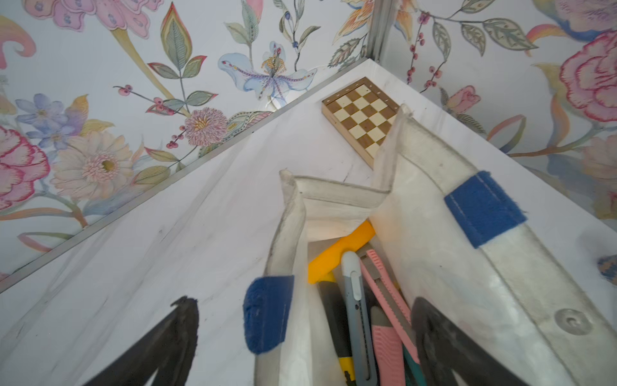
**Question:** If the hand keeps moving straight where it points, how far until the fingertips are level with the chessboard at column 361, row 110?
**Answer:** That'd be 15.6 in.

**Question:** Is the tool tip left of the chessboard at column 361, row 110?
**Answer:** yes

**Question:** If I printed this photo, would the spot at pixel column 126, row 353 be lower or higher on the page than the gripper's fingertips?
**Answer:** In the photo, the spot at pixel column 126, row 353 appears lower than the gripper's fingertips.

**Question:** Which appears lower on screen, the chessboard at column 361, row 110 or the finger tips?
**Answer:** The finger tips are lower in the image.

